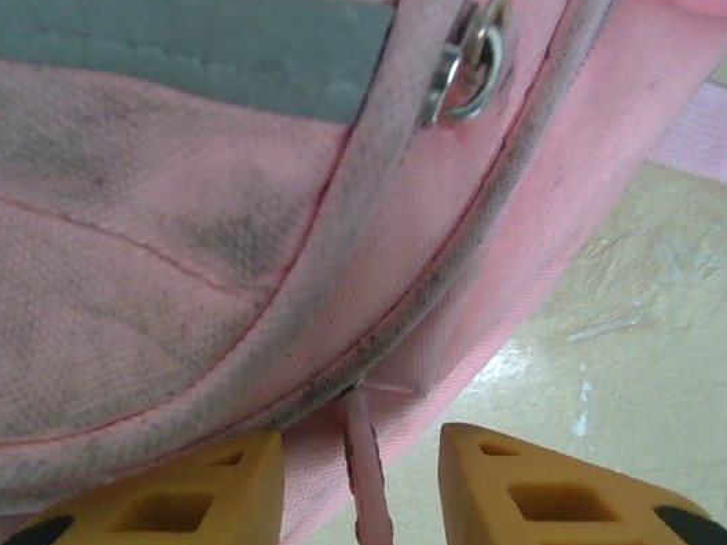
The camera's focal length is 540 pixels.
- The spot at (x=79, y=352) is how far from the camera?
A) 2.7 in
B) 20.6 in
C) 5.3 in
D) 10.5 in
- A
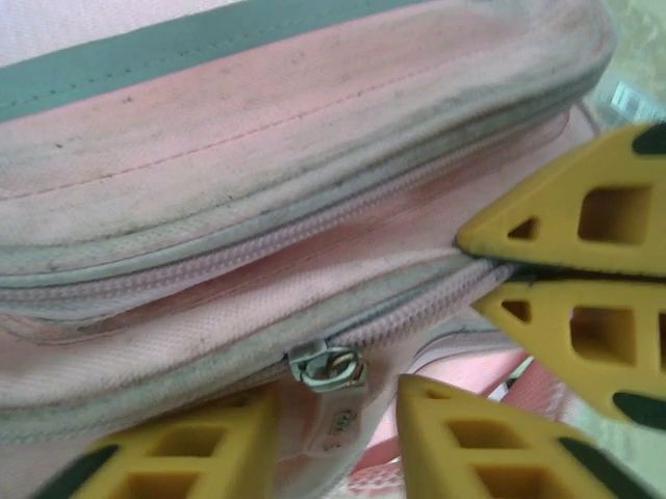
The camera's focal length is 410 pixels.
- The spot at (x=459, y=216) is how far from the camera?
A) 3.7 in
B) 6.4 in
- A
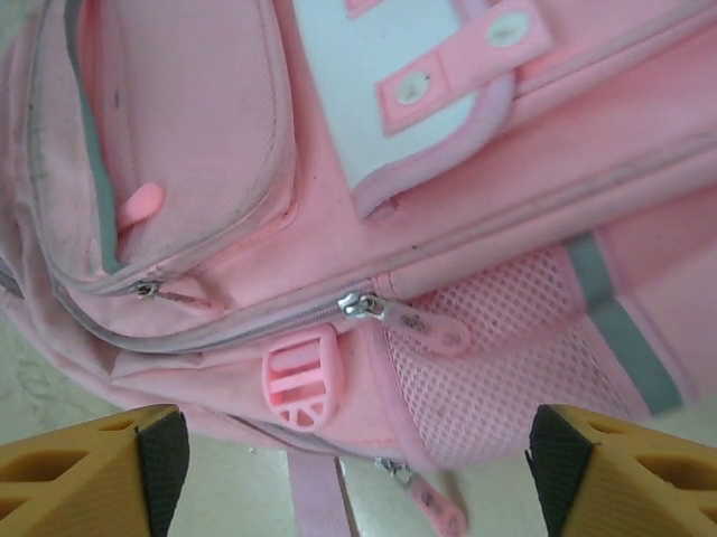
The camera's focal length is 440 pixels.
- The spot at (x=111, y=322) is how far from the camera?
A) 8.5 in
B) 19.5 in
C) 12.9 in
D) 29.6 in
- A
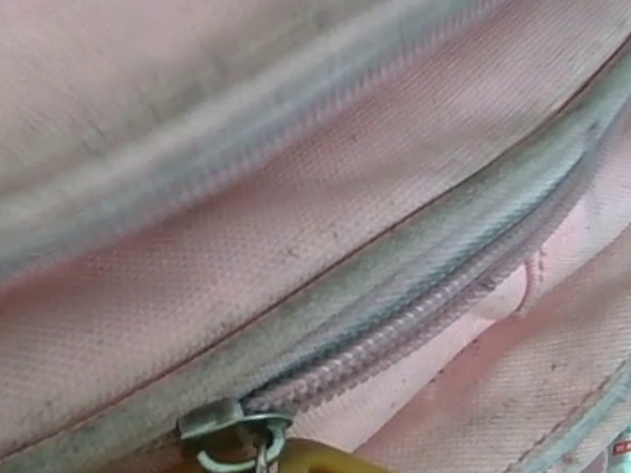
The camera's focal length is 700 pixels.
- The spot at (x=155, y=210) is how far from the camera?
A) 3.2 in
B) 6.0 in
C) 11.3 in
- A
